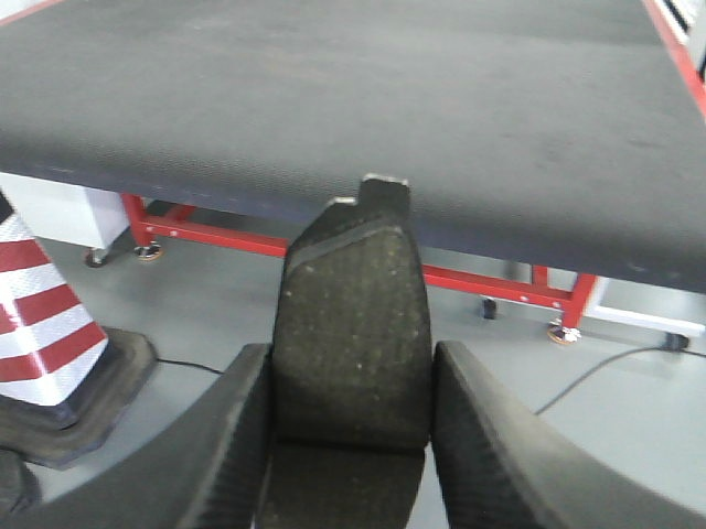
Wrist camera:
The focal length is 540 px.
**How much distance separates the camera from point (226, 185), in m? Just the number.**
0.645

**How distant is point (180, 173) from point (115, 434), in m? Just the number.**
0.887

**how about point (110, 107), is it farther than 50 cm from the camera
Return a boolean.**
true

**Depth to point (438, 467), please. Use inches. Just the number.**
4.3

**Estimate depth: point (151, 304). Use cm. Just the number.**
160.5

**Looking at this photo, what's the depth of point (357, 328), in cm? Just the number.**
11.3

